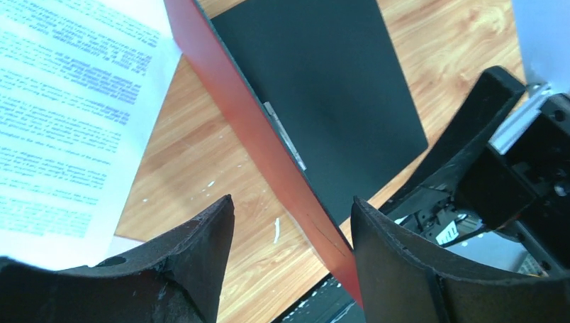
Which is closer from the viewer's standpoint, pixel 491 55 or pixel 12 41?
pixel 12 41

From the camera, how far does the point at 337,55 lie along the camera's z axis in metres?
0.389

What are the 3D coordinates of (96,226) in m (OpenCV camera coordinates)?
(-0.188, 0.064, 0.308)

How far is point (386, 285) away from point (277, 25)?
327mm

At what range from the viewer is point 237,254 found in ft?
1.241

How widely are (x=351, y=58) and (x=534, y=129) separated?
0.879 ft

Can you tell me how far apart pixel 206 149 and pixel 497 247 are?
62.7 cm

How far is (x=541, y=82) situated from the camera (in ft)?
1.973

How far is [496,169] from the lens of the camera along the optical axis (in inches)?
7.21

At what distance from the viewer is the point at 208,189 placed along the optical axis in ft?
1.150

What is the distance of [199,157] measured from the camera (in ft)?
1.118

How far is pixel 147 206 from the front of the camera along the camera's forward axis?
32.7 cm

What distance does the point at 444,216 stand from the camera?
525 millimetres

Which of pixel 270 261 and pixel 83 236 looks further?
pixel 270 261

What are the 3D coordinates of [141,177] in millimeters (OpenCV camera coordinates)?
(-148, 16, 319)

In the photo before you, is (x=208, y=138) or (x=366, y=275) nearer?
(x=366, y=275)

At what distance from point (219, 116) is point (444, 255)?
29.7 centimetres

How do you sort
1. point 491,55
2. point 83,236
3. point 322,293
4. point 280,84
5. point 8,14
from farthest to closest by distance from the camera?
point 491,55 > point 322,293 > point 280,84 > point 83,236 > point 8,14

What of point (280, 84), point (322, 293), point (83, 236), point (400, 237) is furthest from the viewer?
point (322, 293)

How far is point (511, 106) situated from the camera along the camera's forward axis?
0.149 meters

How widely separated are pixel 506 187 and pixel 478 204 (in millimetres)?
28

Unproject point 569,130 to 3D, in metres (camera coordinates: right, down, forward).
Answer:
(0.143, -0.015, 0.148)

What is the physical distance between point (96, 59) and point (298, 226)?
28.9cm
